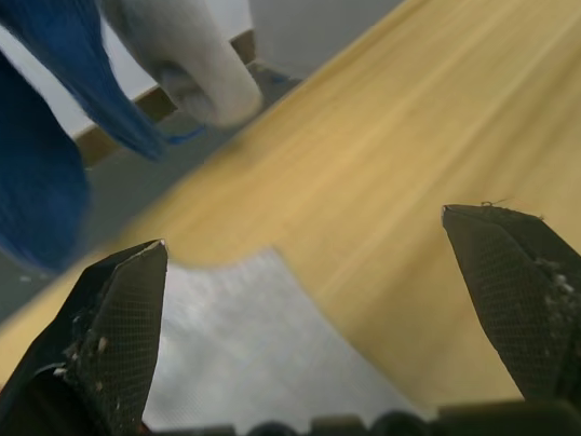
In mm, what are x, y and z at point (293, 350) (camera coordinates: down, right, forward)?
(59, 1, 191)

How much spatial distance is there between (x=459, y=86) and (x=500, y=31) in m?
0.063

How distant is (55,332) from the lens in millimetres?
64

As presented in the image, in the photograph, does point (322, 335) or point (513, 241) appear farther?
point (322, 335)

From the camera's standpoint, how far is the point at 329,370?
0.186 metres

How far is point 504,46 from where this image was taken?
0.946 feet

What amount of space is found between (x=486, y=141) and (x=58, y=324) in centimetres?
24.4

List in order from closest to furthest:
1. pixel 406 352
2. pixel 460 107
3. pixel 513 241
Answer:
pixel 513 241 < pixel 406 352 < pixel 460 107

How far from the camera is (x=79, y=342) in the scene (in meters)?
0.061

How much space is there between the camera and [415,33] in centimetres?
29.7

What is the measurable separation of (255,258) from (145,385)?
13.4 centimetres

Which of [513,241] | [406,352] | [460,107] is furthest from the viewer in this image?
[460,107]

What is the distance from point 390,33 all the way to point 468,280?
0.244 m

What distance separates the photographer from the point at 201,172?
243mm

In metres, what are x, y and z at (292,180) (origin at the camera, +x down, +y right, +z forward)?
(-0.021, 0.001, 0.239)

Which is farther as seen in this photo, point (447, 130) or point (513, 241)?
point (447, 130)

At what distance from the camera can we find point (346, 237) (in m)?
0.220

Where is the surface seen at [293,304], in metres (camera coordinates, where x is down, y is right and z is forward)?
(0.041, 0.001, 0.203)

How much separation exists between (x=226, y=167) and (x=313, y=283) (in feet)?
0.279

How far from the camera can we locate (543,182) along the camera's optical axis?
0.234 m

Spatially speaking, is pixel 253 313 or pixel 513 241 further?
pixel 253 313

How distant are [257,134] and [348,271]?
0.102 meters

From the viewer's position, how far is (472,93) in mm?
269
